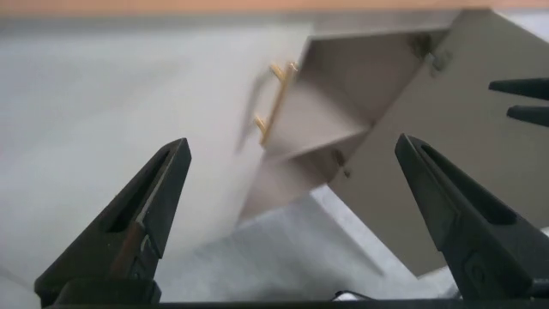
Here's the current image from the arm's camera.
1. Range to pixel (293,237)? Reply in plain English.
I'd estimate 922 mm.
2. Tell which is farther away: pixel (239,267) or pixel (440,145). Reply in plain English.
It's pixel (239,267).
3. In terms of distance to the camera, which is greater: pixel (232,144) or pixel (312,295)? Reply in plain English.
That would be pixel (312,295).
